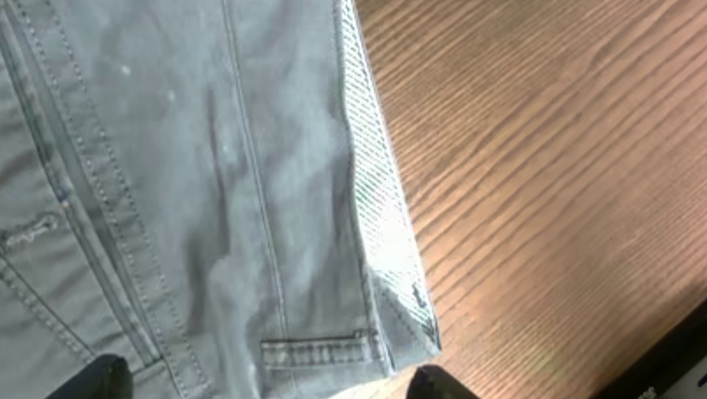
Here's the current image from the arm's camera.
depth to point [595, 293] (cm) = 36
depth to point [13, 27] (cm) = 18
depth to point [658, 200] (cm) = 36
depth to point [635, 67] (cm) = 32
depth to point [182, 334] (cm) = 23
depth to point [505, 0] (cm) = 27
